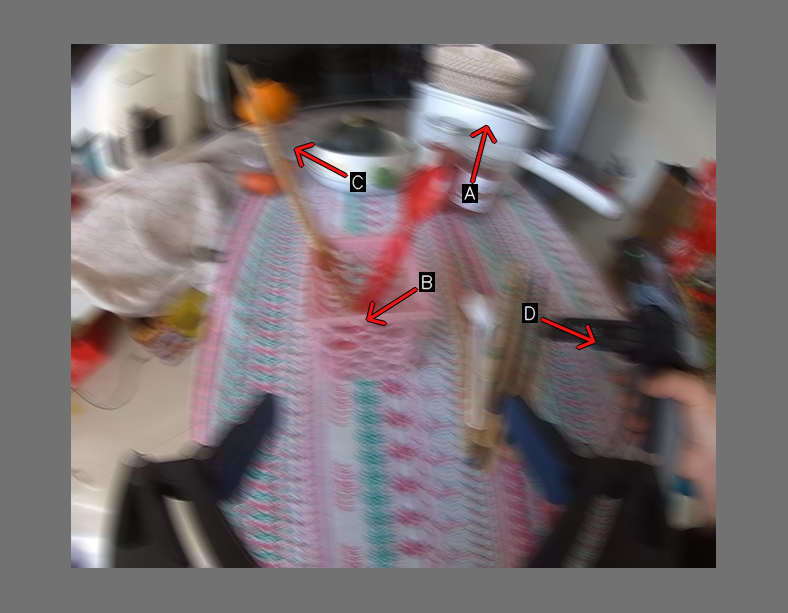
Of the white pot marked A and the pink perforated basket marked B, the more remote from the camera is the white pot.
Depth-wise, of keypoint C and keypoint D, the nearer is keypoint D.
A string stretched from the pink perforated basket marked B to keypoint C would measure 39.0 centimetres.
